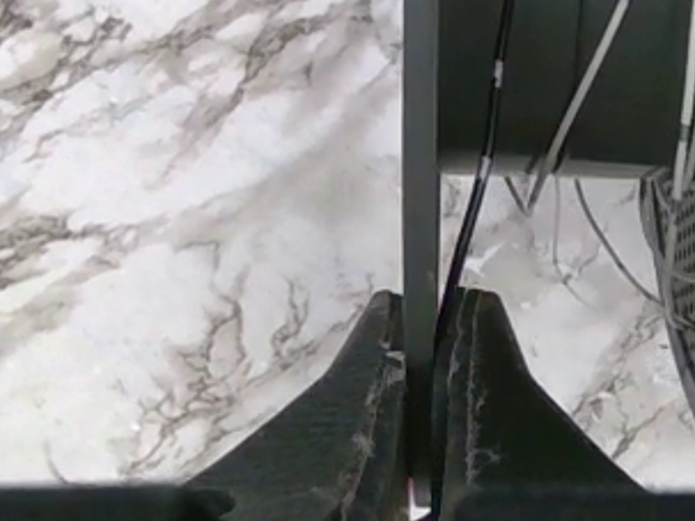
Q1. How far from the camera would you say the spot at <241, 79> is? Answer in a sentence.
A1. The spot at <241, 79> has a depth from the camera of 0.436 metres.

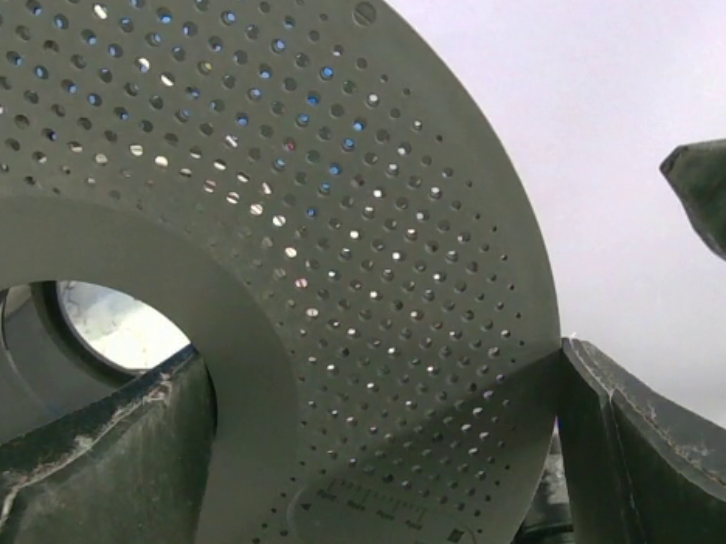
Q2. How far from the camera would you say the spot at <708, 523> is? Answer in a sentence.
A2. The spot at <708, 523> has a depth from the camera of 0.068 metres.

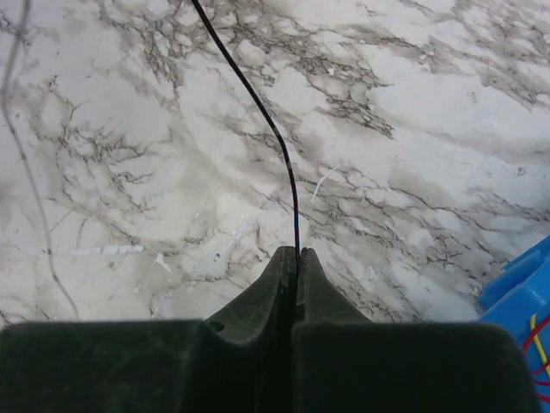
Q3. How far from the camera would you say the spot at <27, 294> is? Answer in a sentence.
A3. The spot at <27, 294> has a depth from the camera of 0.302 metres.

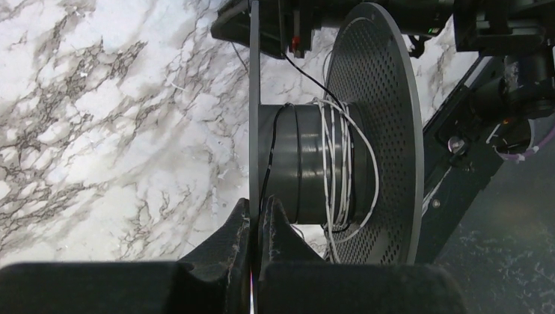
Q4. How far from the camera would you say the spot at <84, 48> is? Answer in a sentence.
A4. The spot at <84, 48> has a depth from the camera of 0.429 metres.

